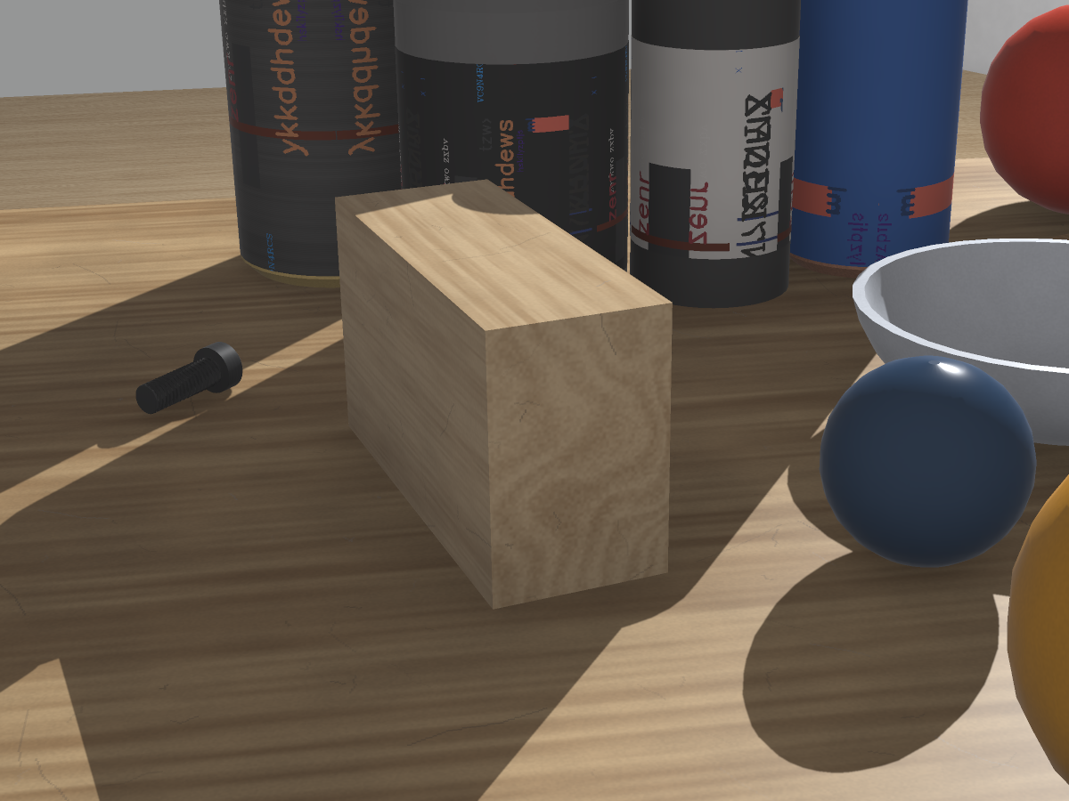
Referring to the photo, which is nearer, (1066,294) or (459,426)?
(459,426)

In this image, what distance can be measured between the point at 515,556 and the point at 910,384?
0.084 meters

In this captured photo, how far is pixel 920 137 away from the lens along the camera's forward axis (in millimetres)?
505

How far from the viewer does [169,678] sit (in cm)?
31.4

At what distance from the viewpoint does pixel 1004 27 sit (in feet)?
15.700

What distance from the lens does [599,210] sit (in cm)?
46.6

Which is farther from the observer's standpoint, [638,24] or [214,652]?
[638,24]

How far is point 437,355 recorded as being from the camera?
0.344 m

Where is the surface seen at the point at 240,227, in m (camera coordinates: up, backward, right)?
(0.054, -0.532, -0.091)

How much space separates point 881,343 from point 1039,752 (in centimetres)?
13.6

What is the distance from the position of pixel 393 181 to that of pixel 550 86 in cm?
8.3

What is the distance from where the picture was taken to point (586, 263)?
35.0 centimetres

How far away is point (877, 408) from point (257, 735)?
0.133 m

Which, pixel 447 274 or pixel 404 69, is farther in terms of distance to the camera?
pixel 404 69

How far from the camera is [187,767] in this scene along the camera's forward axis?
0.287m

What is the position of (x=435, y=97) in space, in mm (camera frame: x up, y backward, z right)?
(80, -451, -26)

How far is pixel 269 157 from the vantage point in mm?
508
